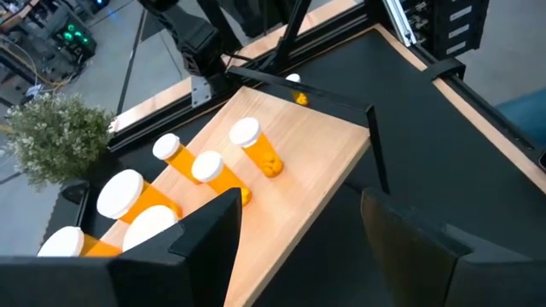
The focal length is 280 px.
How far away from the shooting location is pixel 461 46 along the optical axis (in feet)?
2.080

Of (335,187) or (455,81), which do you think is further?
(455,81)

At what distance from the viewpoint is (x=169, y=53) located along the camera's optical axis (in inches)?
117.49

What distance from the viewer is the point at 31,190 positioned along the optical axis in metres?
2.541

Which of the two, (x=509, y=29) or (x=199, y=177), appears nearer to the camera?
(x=199, y=177)

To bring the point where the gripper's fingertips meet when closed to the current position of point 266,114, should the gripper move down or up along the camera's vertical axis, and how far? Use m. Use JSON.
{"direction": "up", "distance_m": 0.067}

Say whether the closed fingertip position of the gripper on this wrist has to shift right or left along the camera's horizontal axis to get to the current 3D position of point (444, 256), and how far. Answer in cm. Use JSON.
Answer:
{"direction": "right", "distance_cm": 2.8}

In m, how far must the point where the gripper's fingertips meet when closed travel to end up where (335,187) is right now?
0.135

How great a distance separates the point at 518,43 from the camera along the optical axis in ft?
3.955

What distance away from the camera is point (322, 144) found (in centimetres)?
26.1

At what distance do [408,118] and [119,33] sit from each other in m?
4.823

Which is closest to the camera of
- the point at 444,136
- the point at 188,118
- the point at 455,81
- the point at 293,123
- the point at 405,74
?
the point at 293,123

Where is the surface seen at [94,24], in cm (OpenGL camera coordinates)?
(-310.7, 227.1, -469.3)

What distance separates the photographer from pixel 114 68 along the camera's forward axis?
11.137 ft

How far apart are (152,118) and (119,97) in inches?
101.33

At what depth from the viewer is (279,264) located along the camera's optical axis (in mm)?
222

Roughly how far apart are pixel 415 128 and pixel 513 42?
1282 millimetres

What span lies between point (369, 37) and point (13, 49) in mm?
4846

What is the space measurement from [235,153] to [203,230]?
23.5 centimetres

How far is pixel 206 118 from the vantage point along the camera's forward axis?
61.6 cm

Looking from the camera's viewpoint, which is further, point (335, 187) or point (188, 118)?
point (188, 118)

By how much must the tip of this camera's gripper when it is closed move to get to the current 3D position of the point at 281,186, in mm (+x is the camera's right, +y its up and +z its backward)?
(-5, -8, -144)

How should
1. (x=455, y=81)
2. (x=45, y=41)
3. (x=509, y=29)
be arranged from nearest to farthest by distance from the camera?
(x=455, y=81) < (x=509, y=29) < (x=45, y=41)

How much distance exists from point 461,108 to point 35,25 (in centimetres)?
514.8

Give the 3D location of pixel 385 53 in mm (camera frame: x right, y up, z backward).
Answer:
(202, 189, -504)

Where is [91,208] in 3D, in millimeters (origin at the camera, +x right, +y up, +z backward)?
(-398, -113, -594)

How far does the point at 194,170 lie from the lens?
0.224m
